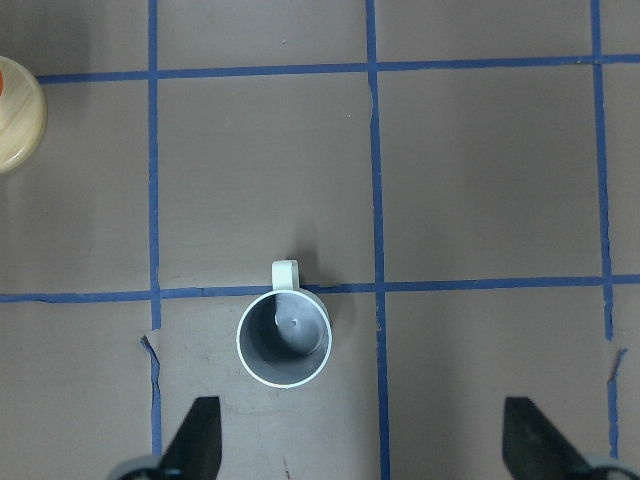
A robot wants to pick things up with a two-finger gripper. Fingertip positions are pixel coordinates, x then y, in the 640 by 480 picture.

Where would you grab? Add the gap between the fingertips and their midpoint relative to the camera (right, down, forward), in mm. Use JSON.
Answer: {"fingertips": [[238, 319], [336, 321]], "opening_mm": 90, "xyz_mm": [-32, 73, 428]}

